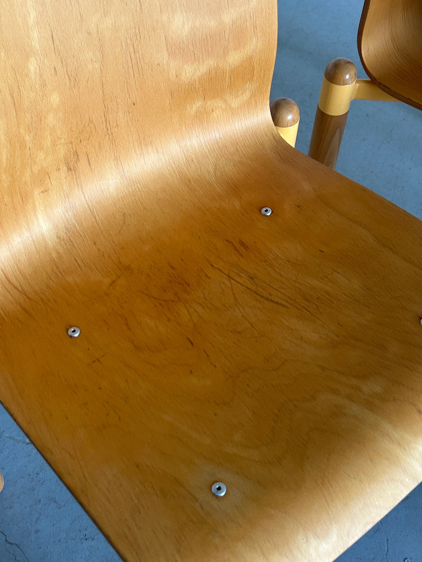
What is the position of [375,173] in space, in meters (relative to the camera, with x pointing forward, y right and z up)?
(1.59, 0.46, 0.30)

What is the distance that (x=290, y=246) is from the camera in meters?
0.68

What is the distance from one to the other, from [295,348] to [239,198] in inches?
9.7

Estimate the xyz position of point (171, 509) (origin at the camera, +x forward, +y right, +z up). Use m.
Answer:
(0.45, -0.03, -0.18)

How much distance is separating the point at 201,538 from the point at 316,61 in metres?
1.85

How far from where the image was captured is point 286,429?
508 millimetres

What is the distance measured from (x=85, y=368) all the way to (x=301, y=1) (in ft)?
7.13

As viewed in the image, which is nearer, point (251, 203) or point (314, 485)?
point (314, 485)

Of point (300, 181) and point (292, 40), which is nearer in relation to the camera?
point (300, 181)

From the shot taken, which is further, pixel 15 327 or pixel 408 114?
pixel 408 114

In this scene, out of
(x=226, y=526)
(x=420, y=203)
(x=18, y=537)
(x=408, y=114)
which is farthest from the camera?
(x=408, y=114)

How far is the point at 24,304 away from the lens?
599mm

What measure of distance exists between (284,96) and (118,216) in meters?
1.30

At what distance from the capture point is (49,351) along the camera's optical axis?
1.83 feet

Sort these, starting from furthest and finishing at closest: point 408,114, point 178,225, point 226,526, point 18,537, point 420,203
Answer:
point 408,114 > point 420,203 > point 18,537 > point 178,225 > point 226,526

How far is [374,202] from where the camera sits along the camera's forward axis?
727 mm

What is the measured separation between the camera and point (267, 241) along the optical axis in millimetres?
689

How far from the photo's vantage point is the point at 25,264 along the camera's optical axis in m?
0.63

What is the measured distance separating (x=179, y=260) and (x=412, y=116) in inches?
55.9

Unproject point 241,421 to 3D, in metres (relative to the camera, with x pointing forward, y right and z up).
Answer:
(0.51, 0.03, -0.13)

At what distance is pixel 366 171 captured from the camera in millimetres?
1590

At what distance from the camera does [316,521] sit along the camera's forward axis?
454mm

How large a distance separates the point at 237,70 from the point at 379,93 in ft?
1.26
